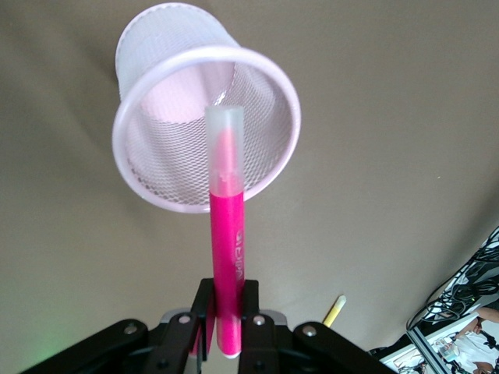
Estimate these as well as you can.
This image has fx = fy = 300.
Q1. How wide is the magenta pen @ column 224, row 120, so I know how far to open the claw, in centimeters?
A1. Approximately 1.4 centimeters.

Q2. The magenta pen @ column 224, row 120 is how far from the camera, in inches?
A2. The magenta pen @ column 224, row 120 sits about 4.6 inches away.

